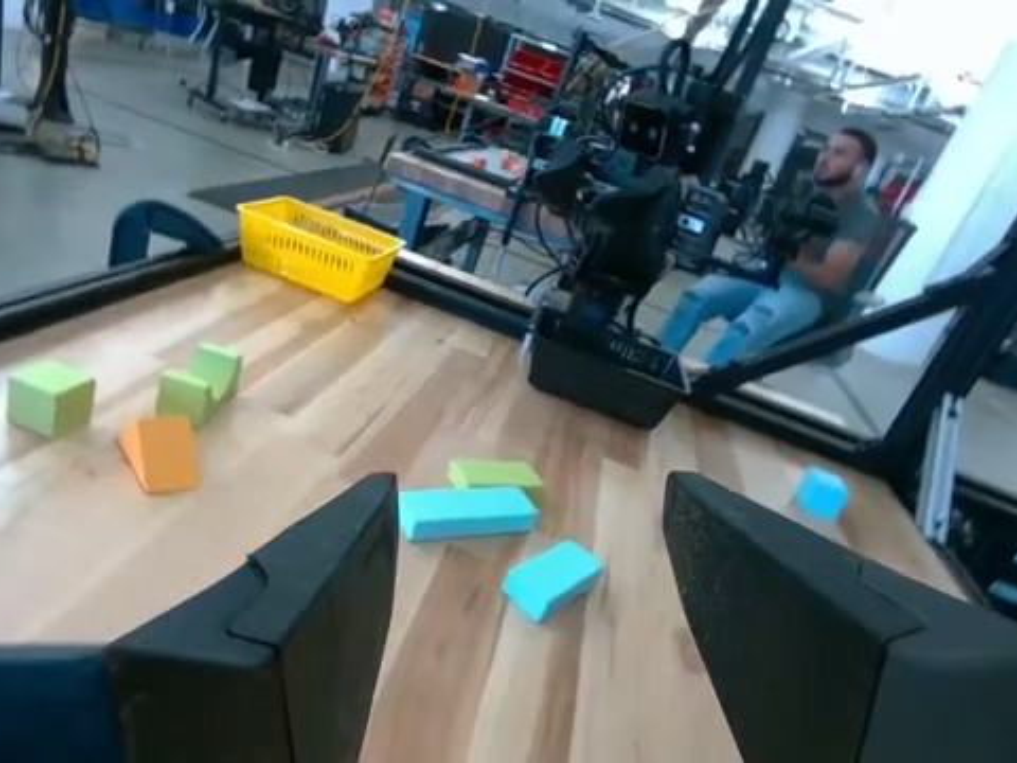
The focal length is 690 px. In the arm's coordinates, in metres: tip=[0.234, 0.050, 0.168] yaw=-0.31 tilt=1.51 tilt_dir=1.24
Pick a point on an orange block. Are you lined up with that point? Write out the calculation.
Orange block: at (157, 441)
Going straight down, the gripper lands: below the picture
Gap right in the picture ≈ -0.138 m
Gap up in the picture ≈ 0.235 m
Picture right, in the arm's axes = (cos(yaw), sin(yaw)) = (cos(-0.31), sin(-0.31)) = (0.952, -0.305)
Picture up, in the arm's axes = (-sin(yaw), cos(yaw)) = (0.305, 0.952)
Move = gap right × picture right + gap up × picture up = -0.138 × (0.952, -0.305) + 0.235 × (0.305, 0.952) = (-0.060, 0.266) m
Target = tip + move = (0.234, 0.050) + (-0.060, 0.266) = (0.174, 0.316) m
Length of the move = √((-0.060)² + 0.266²) = 0.273 m
Lined up (within 0.02 m)? 0.273 ≥ 0.02, so no
